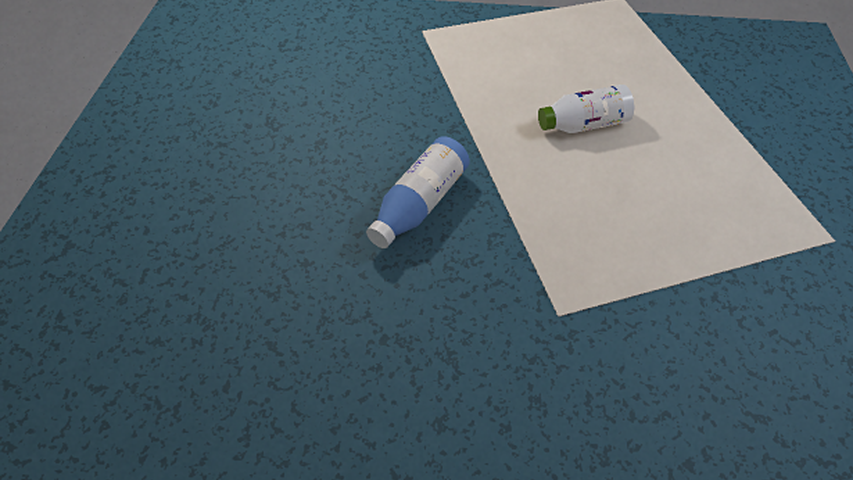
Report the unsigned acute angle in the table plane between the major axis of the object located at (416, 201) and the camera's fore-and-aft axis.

Roughly 34°

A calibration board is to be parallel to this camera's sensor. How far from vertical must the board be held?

Roughly 53°

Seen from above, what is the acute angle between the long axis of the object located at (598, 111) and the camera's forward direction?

Roughly 76°

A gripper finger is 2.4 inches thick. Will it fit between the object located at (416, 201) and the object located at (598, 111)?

Yes

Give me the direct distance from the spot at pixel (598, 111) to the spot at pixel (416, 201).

Roughly 11.0 inches

